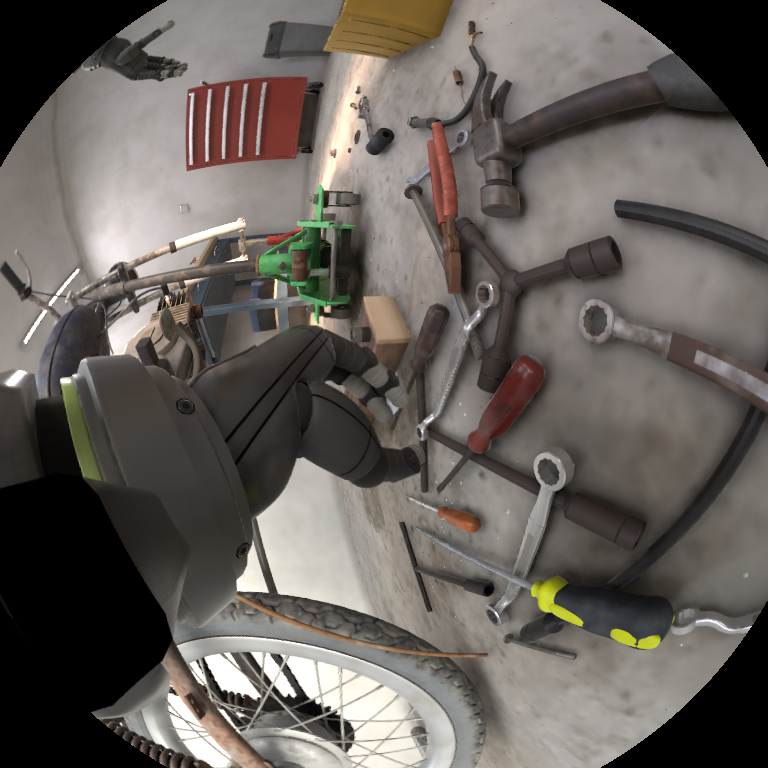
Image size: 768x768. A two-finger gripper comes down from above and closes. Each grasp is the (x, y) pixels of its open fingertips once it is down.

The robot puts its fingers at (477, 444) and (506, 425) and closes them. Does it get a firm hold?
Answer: No

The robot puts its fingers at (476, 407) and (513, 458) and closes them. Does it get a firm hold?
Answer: Yes

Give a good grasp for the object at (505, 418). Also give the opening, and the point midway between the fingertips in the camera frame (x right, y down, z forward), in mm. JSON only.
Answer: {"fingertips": [[485, 404], [523, 447]], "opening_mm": 50, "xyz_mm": [91, 31, 187]}

